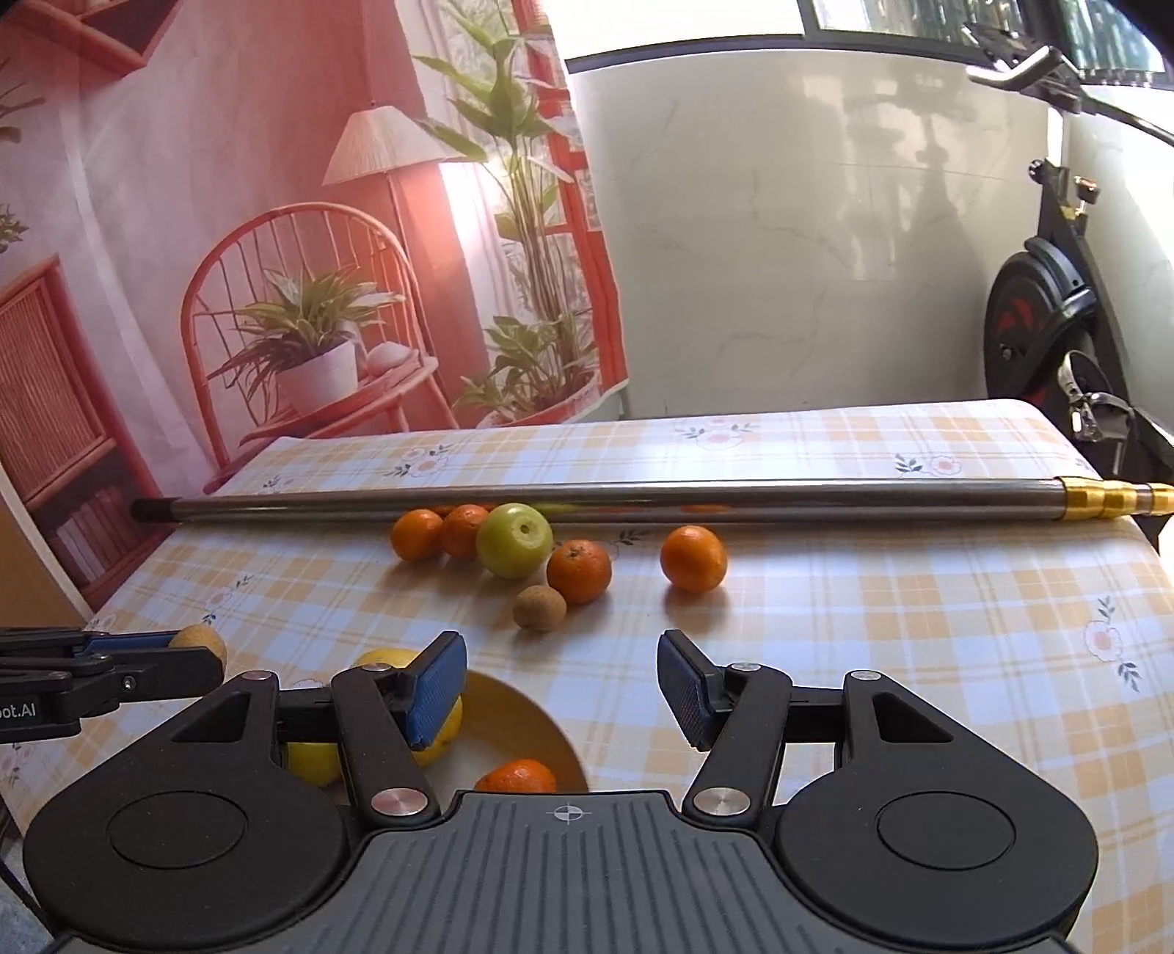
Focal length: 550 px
Q1. Please work out how wide the orange located at column 695, row 561 is. Give it in centimeters.
A1. 3.7 centimeters

Q2. Determine whether the green apple located at column 515, row 538 is narrower than 7 centimeters. Return a boolean.
A2. True

Q3. Give me the depth of the small brown round fruit located at column 540, row 607. Give it in centimeters.
A3. It's roughly 29.8 centimeters from the lens.

Q4. Estimate the small brown round fruit located at column 540, row 607's real width, not how big it looks in the image. Give it in centimeters.
A4. Around 2.9 centimeters across.

